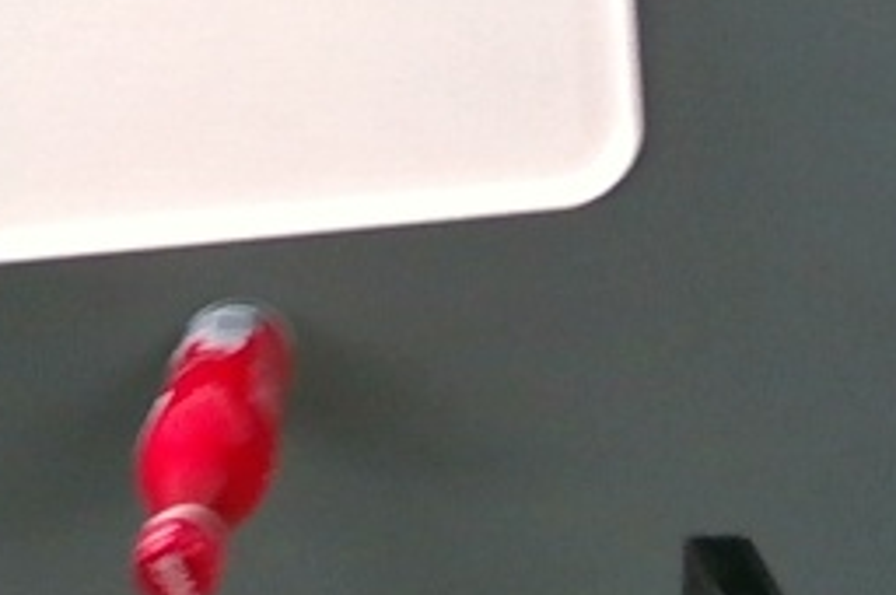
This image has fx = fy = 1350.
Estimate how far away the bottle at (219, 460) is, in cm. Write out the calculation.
Actual size ≈ 5.2 cm
Edge pixels: (145, 431), (269, 480)
Size in pixels = √((269 − 145)² + (480 − 431)²) = 133 px
Distance from the camera = focal length × actual size / size in pixels = 1350 × 5.2 / 133 = 52.8 cm
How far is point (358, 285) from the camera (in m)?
0.618
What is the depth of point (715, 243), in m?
0.614
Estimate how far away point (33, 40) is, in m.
0.593
